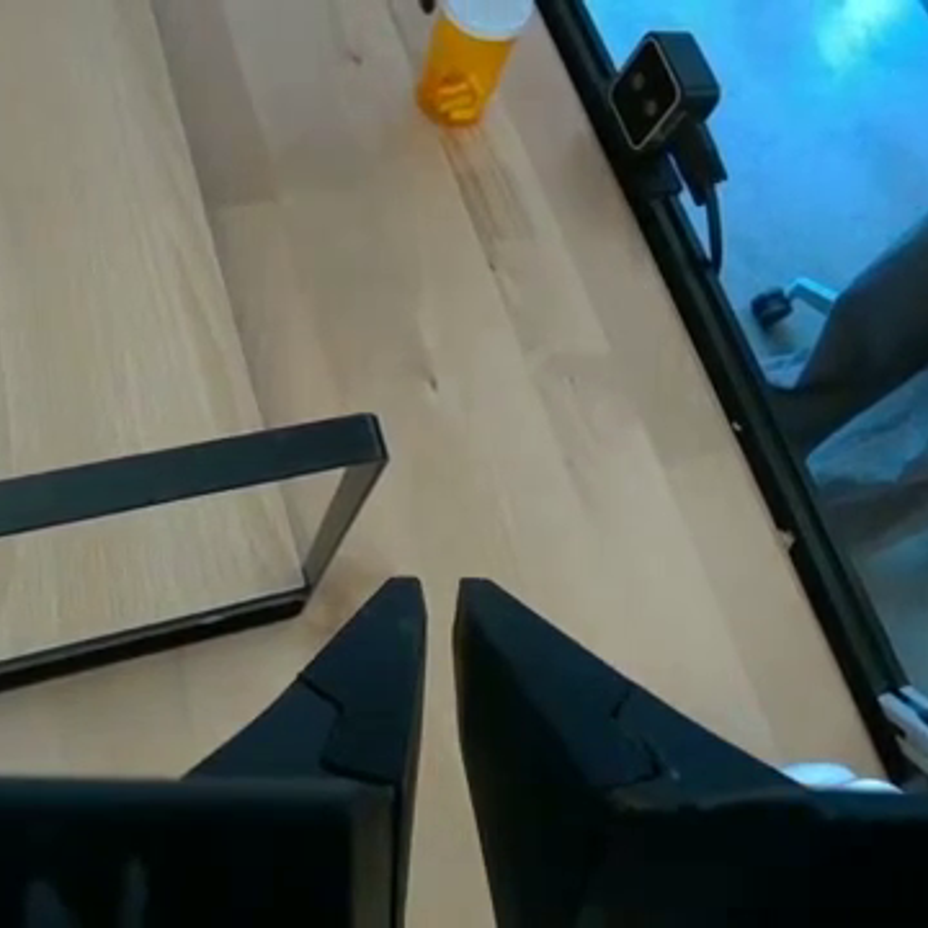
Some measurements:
(1) aim check on the orange bottle, tolerance 0.049 meters
Solution: no
(2) How much more must the gripper move forward for its fingers to be level with the orange bottle? Use metres. No need to be exact. Reply in plain English.
Solution: Moving straight along its axis, the tool tip reaches the level of the orange bottle after 0.37 meters.
